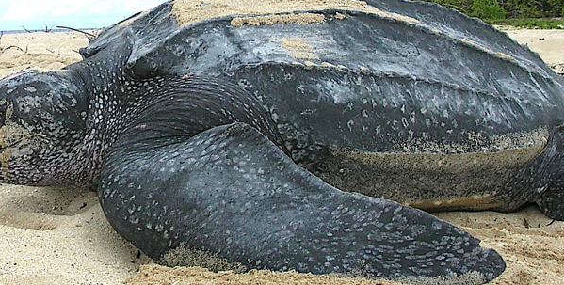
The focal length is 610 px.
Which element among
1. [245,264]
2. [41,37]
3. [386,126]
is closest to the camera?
[245,264]

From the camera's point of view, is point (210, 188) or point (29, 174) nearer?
point (210, 188)

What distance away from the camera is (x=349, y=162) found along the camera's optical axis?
1660 millimetres

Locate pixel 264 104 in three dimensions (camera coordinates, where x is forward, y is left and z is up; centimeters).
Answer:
(164, 5, 10)

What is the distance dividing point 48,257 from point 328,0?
1254mm

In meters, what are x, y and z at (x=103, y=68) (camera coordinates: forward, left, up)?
(1.86, 0.54, 0.23)

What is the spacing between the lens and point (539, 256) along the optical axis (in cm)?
146

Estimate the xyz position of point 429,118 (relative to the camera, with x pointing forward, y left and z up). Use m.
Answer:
(1.73, -0.42, 0.07)

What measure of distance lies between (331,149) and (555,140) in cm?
85

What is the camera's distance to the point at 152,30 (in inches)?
75.0

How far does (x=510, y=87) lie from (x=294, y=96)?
776mm

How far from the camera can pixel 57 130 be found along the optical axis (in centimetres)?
178

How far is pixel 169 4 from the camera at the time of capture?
2.11m

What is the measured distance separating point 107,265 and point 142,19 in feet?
3.14

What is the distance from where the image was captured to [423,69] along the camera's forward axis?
1.82 m

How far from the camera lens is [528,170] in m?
1.93

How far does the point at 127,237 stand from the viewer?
1.47 meters

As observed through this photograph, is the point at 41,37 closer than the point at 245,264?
No

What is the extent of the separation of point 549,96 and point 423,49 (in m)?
0.49

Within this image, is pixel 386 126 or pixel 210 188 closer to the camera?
pixel 210 188

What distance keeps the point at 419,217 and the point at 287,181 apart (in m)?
0.31

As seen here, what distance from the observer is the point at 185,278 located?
128 cm

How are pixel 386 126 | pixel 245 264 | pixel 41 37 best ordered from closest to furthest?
pixel 245 264
pixel 386 126
pixel 41 37
